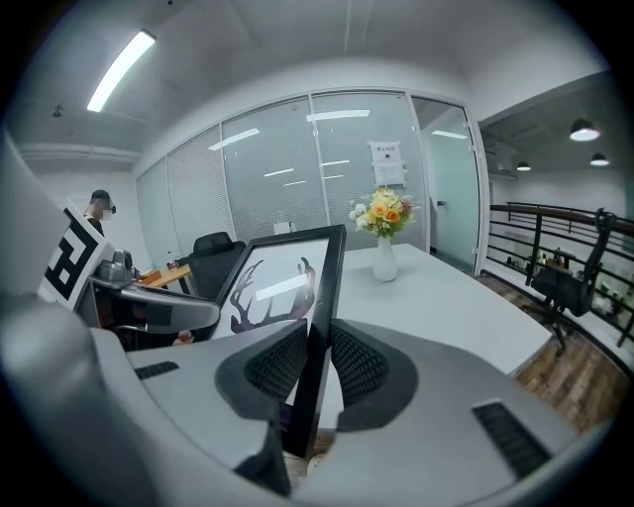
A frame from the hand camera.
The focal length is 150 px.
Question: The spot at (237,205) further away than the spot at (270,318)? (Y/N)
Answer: Y

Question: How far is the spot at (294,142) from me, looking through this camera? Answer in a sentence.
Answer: The depth is 140 cm.

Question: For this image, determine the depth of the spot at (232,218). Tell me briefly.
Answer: Looks like 166 cm.

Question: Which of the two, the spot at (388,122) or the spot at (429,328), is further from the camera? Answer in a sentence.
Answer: The spot at (388,122) is farther.

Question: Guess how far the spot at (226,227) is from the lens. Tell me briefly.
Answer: Depth: 170 cm.

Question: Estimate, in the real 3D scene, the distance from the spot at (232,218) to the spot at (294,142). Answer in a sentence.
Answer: It's about 115 cm.

